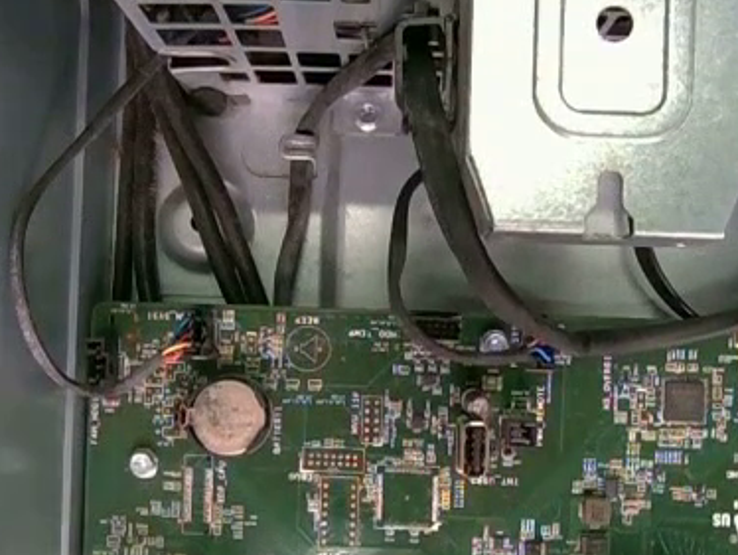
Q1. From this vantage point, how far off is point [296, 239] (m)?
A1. 0.229

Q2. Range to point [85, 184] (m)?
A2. 0.213

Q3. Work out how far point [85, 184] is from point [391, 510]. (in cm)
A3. 12.1

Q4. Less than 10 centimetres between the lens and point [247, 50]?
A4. no

